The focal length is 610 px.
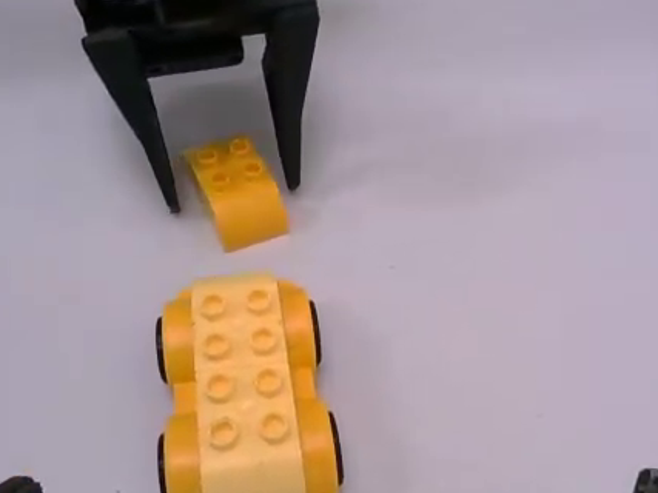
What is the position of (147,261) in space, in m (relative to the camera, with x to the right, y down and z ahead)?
(-0.083, 0.007, 0.275)

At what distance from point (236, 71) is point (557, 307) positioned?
22.4cm

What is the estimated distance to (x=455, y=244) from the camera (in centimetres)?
29.2

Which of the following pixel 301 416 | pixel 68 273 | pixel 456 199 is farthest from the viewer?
pixel 456 199

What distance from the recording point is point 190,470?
0.184 meters

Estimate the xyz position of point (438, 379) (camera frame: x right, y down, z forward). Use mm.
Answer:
(45, 55, 247)

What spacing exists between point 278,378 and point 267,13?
0.158 meters

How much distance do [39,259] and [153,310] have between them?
61mm

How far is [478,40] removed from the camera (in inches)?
15.66

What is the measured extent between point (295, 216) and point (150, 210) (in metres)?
0.070

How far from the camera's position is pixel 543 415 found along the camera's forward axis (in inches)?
9.42

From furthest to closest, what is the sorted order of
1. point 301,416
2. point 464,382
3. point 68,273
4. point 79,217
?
point 79,217 > point 68,273 > point 464,382 > point 301,416

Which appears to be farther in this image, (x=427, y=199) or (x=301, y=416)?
(x=427, y=199)

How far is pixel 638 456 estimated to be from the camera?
0.230 metres

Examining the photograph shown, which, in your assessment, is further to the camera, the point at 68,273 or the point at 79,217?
the point at 79,217

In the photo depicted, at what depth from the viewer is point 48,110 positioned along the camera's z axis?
0.335m

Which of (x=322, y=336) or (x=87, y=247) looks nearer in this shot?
(x=322, y=336)

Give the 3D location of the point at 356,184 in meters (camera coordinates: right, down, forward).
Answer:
(0.014, -0.031, 0.312)

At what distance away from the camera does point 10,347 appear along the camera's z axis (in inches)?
9.64

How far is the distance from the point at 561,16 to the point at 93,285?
1.162 feet

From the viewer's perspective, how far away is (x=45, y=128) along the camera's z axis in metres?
0.325

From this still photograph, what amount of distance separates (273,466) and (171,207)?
14.6 cm

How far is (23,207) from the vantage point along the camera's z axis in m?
0.291
